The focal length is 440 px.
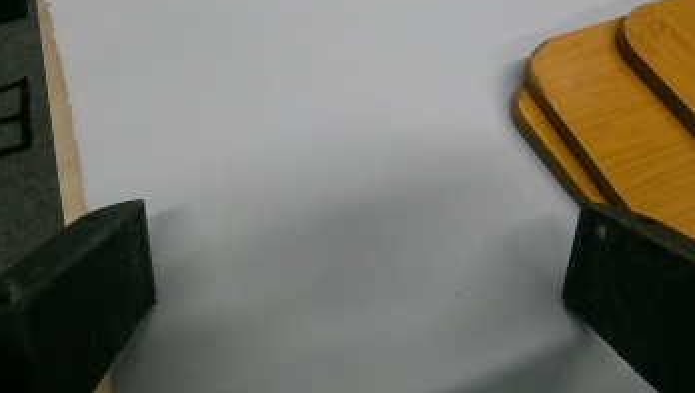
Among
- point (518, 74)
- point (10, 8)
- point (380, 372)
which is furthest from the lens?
point (10, 8)

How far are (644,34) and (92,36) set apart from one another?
0.527 feet

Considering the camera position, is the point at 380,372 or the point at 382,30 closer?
the point at 380,372

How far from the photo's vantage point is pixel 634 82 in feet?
0.382

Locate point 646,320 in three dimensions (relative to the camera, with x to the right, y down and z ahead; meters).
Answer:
(0.047, 0.019, 0.071)

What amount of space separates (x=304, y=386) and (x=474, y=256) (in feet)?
0.158

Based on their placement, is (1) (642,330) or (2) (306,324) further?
(2) (306,324)

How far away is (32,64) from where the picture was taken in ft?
3.172

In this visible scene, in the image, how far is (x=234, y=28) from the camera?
134 millimetres

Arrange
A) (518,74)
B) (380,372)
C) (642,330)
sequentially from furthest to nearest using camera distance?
(518,74)
(380,372)
(642,330)

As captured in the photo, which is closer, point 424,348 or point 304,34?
point 424,348

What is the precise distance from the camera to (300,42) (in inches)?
5.20

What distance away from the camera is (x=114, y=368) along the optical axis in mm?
90

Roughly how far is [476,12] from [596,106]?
0.163ft

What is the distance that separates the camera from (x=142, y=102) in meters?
0.121

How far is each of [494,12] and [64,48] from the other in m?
0.136

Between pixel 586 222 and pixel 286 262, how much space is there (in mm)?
62

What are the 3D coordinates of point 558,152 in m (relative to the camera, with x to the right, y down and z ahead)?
(0.052, -0.011, 0.111)

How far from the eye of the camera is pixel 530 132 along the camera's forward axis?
0.116m

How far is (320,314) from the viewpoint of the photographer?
3.82 inches

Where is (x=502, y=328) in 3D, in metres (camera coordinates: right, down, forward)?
(0.034, 0.029, 0.097)

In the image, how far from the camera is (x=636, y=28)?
12.0cm

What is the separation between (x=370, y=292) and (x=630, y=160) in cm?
6.9
